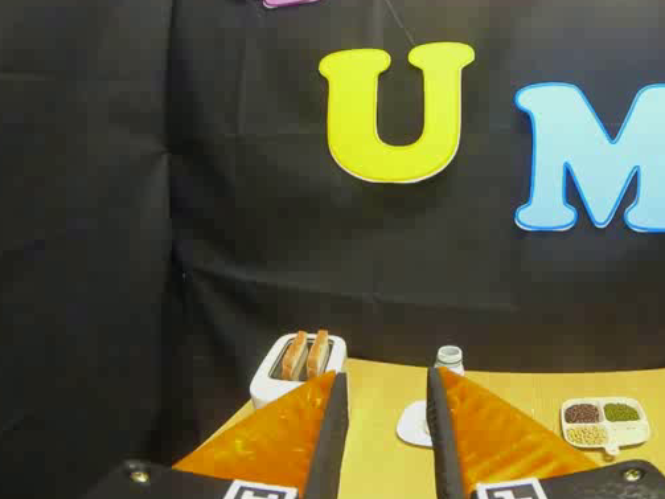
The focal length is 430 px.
**Question:** I want to know how far the surface at (517,160) is from the camera.
A) 739 mm
B) 394 mm
**Answer:** A) 739 mm

**Question:** Distance of the surface at (438,80) from the lens?
A) 1226 mm
B) 746 mm
**Answer:** B) 746 mm

**Question:** distance from camera to the surface at (150,336)?
A) 932 mm
B) 2038 mm
C) 195 mm
D) 427 mm
**Answer:** A) 932 mm

**Question:** How far does the surface at (582,44) lie from the point of view of this shot?
A) 317 mm
B) 78 mm
C) 641 mm
D) 157 mm
**Answer:** C) 641 mm

